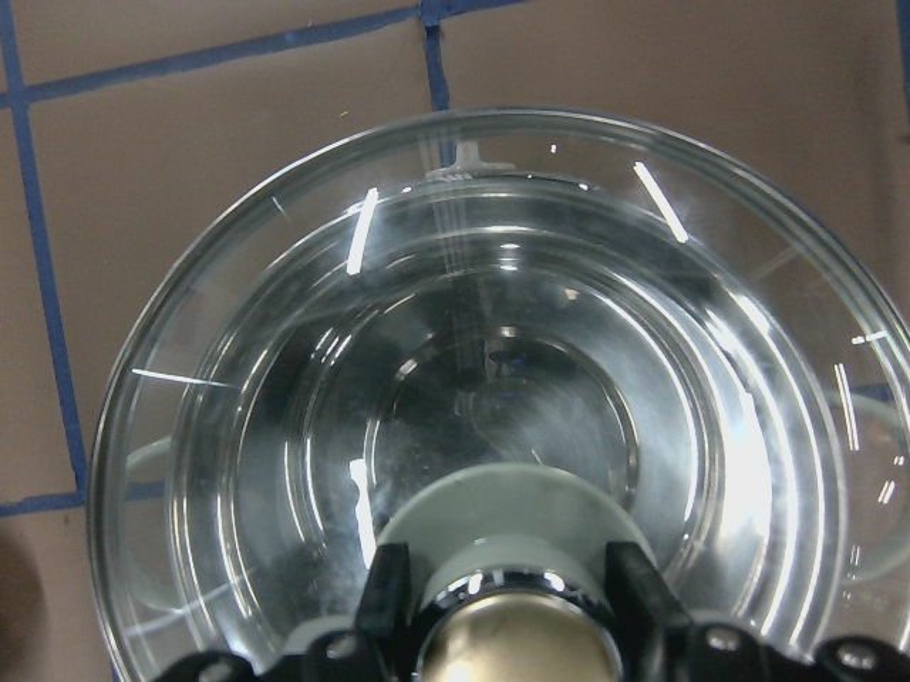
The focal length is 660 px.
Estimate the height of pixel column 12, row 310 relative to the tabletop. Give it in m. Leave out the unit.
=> 0.000
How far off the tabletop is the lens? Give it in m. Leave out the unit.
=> 0.360
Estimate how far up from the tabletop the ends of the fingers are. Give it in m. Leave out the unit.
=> 0.204
